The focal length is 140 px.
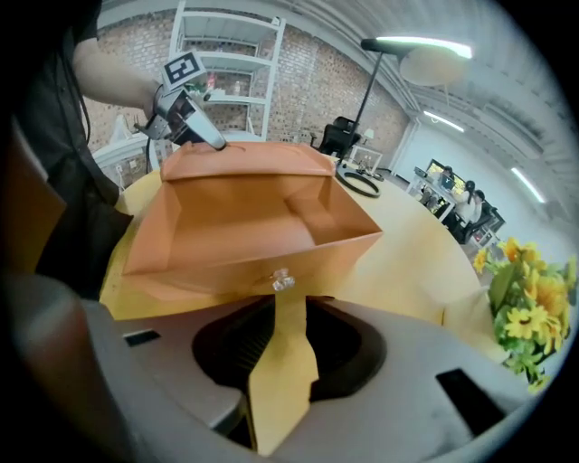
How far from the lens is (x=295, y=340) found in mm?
109

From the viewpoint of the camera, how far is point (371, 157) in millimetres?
3346

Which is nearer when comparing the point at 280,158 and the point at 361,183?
the point at 280,158

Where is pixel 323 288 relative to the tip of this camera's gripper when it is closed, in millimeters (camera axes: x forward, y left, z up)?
(44, -45, -17)

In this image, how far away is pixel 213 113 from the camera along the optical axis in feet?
4.281

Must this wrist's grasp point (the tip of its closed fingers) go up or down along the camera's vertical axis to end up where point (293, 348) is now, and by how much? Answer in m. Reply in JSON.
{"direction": "down", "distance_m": 0.058}

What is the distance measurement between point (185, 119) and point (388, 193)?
573 mm

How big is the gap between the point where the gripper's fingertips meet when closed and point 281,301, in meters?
0.035

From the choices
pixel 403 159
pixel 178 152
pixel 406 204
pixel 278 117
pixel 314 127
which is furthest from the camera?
pixel 403 159

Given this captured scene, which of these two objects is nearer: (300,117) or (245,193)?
(245,193)

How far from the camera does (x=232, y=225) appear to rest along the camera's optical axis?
182 mm

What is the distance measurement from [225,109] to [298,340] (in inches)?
89.15

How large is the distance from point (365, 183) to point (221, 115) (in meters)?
2.036

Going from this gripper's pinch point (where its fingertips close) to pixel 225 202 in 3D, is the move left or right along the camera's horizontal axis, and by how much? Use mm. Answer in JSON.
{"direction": "left", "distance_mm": 99}

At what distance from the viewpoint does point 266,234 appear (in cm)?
18.4

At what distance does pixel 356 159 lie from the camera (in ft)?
10.178

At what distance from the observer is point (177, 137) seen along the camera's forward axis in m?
0.190

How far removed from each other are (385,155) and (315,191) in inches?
209.52

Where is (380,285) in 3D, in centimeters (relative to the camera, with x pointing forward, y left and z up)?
(16.5, -12.6, -7.9)

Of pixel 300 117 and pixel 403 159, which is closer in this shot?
pixel 300 117

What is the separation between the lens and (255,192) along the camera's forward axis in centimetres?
20.9

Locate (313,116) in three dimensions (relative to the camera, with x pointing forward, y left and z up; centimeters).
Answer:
(195.4, -38.4, 198.0)

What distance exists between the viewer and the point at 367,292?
6.12 inches

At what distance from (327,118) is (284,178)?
2.814 meters

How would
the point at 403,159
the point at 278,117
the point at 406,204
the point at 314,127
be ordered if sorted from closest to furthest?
the point at 406,204
the point at 278,117
the point at 314,127
the point at 403,159

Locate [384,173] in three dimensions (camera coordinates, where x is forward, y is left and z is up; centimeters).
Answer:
(402.1, -327.3, 197.9)

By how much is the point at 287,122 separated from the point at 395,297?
8.230 feet
